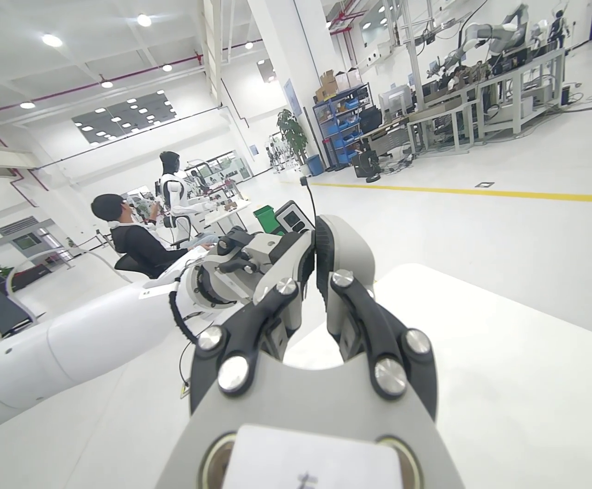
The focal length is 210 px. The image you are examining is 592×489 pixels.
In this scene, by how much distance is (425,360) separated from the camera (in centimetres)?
6.2

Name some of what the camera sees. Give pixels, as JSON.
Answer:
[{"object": "thin black zip tie", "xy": [311, 200]}]

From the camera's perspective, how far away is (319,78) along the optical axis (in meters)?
4.67

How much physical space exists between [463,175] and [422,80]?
2501 millimetres

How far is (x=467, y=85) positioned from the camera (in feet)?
10.05

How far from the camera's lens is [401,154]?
13.296ft

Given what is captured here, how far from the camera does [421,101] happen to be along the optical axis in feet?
11.96

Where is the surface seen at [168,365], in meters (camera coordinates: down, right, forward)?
(1.115, -1.192, 1.684)

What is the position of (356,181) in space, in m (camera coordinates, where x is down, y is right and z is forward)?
(-0.876, 0.794, 3.854)

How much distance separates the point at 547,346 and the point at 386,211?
216.8cm

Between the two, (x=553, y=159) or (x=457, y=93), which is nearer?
(x=553, y=159)

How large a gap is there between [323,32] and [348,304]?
5.95 metres

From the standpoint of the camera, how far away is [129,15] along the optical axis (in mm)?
4038

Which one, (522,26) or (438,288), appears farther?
(522,26)

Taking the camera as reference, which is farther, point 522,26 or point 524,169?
point 522,26

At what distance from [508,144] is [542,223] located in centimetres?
193.2

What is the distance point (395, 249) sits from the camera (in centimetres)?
172.9

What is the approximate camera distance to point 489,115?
298.6 centimetres
